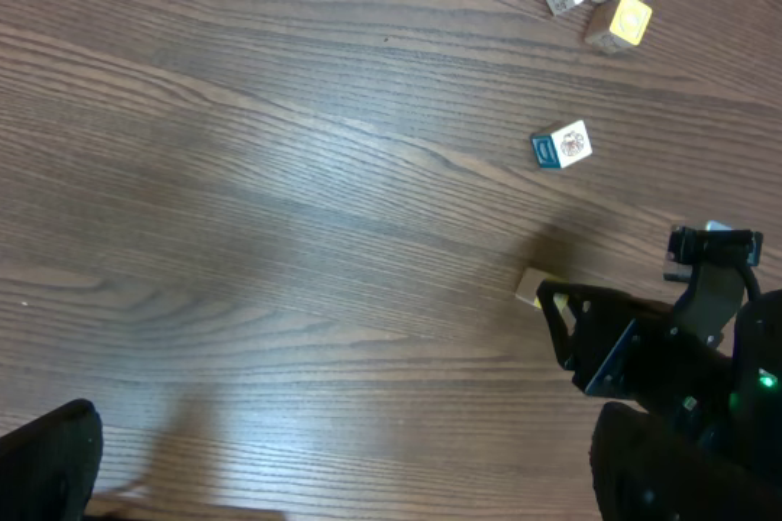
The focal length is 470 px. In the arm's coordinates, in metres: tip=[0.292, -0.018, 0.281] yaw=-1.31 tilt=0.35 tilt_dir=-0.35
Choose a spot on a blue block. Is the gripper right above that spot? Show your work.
Blue block: pixel (542, 142)
Where the gripper would land: (264, 241)
Gap right in the image: about 0.225 m
Gap up in the image: about 0.081 m
Image right, in the arm's axes = (cos(yaw), sin(yaw)) = (cos(-1.31), sin(-1.31)) = (0.258, -0.966)
Image up, in the arm's axes = (-sin(yaw), cos(yaw)) = (0.966, 0.258)
Move = gap right * image right + gap up * image up = 0.225 * (0.258, -0.966) + 0.081 * (0.966, 0.258) = (0.136, -0.196) m
Target = tip + move = (0.292, -0.018) + (0.136, -0.196) = (0.428, -0.214) m
Length of the move = sqrt(0.136^2 + (-0.196)^2) = 0.239 m
Lined up (within 0.02 m)? 0.239 >= 0.02, so no
